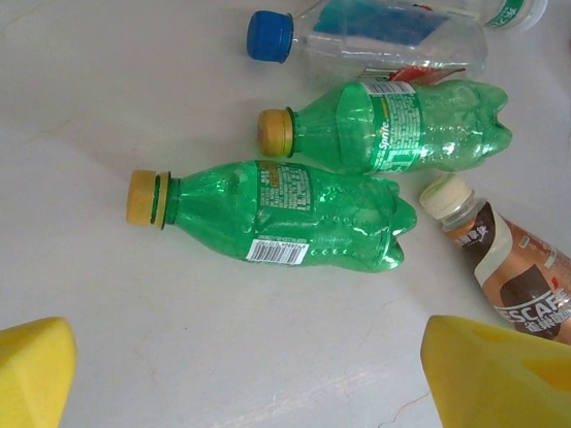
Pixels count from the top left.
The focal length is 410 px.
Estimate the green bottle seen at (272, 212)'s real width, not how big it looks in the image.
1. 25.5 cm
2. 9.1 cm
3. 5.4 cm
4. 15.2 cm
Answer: 3
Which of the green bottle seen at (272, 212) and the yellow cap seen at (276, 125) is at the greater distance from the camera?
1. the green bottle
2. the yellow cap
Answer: 2
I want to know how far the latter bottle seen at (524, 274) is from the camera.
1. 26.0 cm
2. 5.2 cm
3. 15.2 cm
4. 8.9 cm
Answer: 1
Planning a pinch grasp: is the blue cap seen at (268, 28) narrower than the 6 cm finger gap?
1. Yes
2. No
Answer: 1
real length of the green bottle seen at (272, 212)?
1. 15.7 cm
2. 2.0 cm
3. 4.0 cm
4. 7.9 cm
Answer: 1
